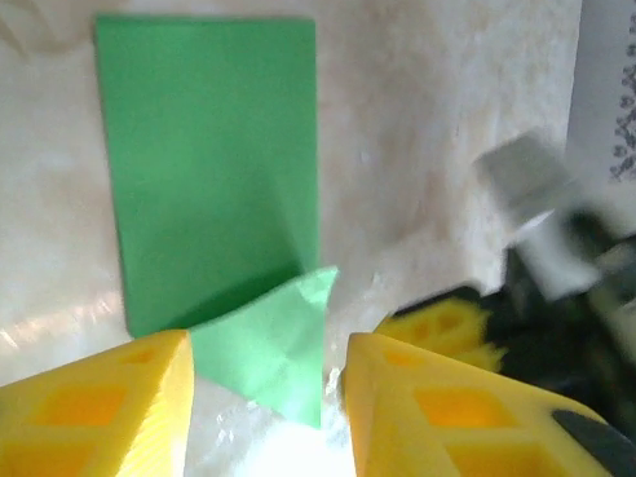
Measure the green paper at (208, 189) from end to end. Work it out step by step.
True size: about 10.6 cm
Opposite edges: (205, 20), (211, 318)
Size in the image = sqrt((211 - 205)^2 + (318 - 20)^2) = 298 px
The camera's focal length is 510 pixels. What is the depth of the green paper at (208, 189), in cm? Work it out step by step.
Depth = focal length * true size / size in the image = 510 * 10.6 / 298 = 18.1 cm
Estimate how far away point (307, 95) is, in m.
0.212
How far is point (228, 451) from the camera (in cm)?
20.5
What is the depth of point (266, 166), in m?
0.199
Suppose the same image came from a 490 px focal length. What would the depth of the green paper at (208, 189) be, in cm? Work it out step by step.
Depth = focal length * true size / size in the image = 490 * 10.6 / 298 = 17.4 cm
